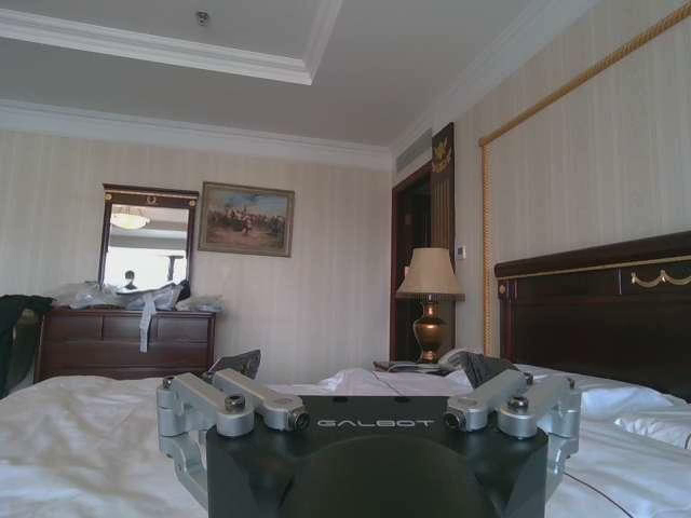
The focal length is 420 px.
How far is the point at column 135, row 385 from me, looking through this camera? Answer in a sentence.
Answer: The point at column 135, row 385 is at a depth of 1.59 meters.
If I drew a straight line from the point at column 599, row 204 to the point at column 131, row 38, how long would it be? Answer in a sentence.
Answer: The distance from the point at column 599, row 204 to the point at column 131, row 38 is 2.89 meters.
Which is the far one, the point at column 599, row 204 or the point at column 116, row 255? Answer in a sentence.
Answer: Looking at the point at column 599, row 204 and the point at column 116, row 255, the one further back is the point at column 116, row 255.
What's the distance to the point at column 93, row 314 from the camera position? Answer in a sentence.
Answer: Seen from the camera, the point at column 93, row 314 lies at a depth of 2.98 meters.
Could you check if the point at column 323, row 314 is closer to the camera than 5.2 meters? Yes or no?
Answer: yes
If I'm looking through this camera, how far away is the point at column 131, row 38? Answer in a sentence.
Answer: Measured from the camera, the point at column 131, row 38 is 2.71 meters away.
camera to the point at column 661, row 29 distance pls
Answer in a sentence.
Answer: The distance between the camera and the point at column 661, row 29 comes out to 1.56 meters.
